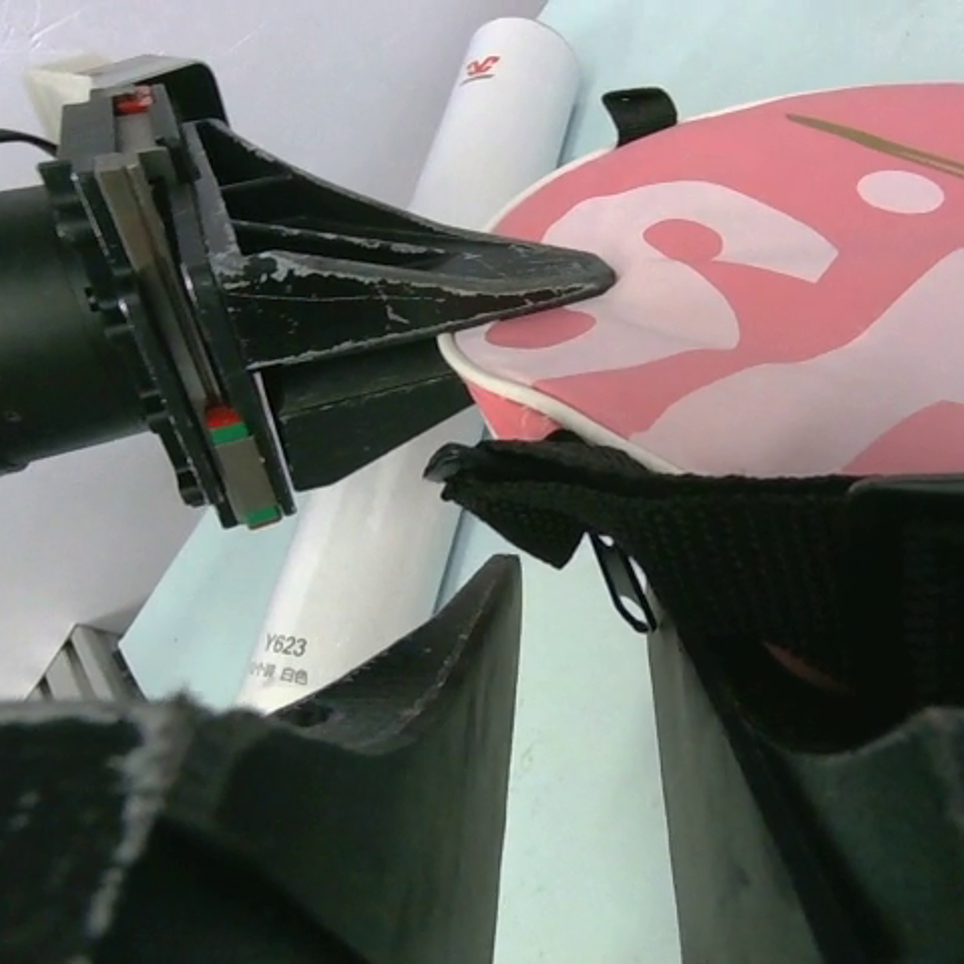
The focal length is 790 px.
forward gap from the gripper tips along the approach axis to the long white tube at (360, 583)	8 cm
the long white tube at (360, 583) lateral displacement from the jaws	Left 9 cm
the strap at (744, 557) lateral side vs the fingertips	Right
